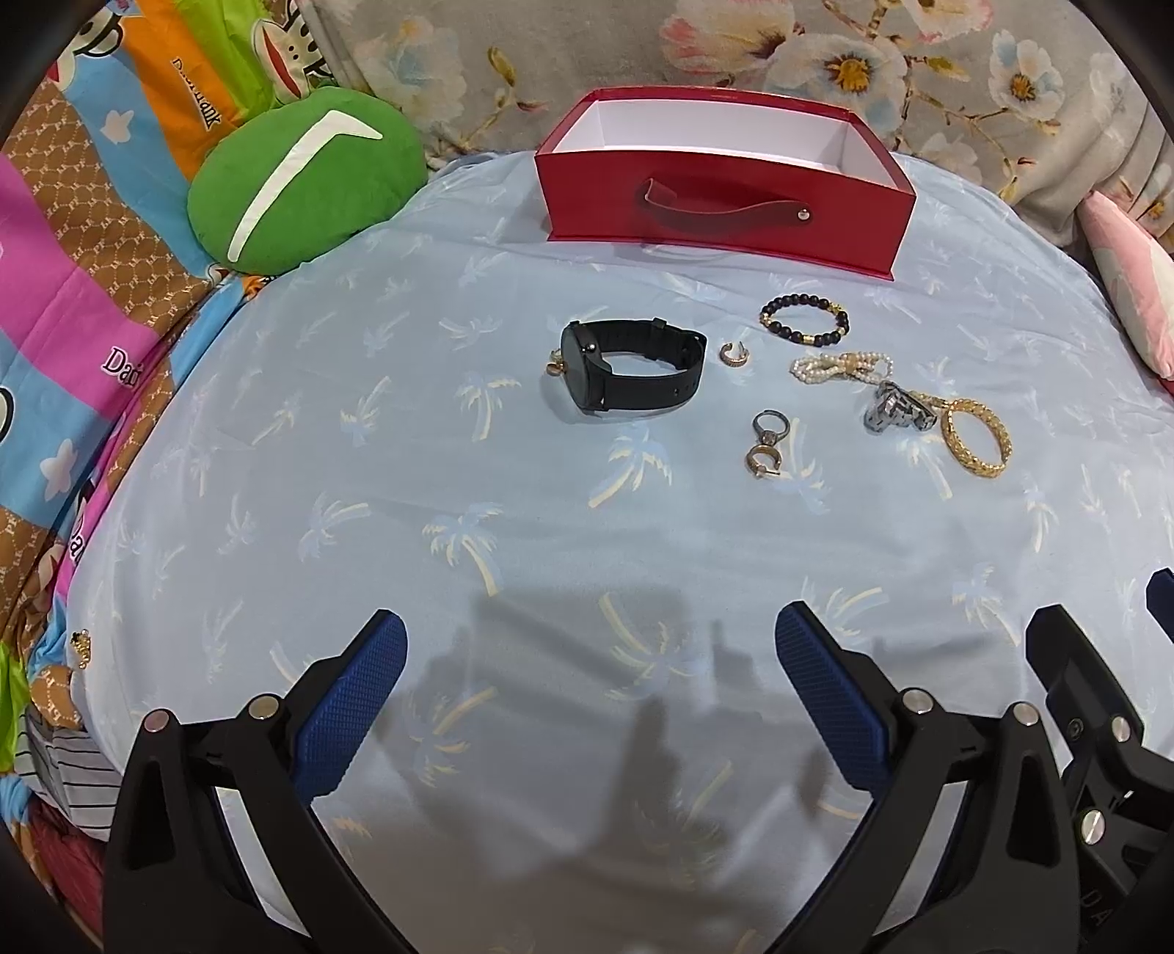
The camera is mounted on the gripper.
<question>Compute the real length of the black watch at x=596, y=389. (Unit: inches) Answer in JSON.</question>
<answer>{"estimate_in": 4}</answer>
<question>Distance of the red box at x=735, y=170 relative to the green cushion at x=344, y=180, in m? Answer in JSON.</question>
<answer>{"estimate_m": 0.51}</answer>
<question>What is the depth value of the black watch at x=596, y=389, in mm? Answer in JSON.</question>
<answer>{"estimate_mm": 229}</answer>
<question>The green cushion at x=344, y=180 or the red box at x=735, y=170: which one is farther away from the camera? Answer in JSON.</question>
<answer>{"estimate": "green cushion"}</answer>
